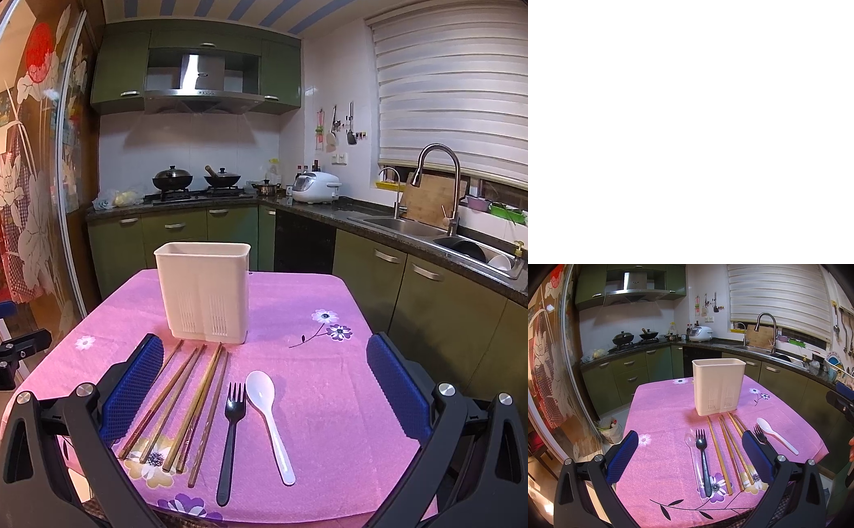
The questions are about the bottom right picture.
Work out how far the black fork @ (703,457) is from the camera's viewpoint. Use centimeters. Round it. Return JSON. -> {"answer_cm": 25}
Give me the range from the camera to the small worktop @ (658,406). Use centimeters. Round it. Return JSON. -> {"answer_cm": 43}
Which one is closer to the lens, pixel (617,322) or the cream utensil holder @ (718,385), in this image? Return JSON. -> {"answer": "cream utensil holder @ (718,385)"}
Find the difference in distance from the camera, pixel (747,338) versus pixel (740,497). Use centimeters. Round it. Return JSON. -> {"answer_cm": 113}
